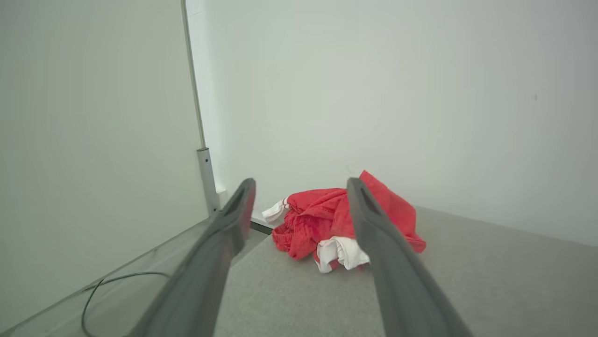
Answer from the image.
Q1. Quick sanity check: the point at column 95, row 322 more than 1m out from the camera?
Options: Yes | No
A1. No

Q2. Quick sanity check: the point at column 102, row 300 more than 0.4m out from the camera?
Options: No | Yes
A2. Yes

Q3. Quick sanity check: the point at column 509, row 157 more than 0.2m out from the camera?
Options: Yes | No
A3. Yes

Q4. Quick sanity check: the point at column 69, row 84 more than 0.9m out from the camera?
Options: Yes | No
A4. No

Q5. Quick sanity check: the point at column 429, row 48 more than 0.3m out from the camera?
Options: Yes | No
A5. Yes

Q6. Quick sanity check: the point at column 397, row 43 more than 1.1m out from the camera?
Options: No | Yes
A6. No

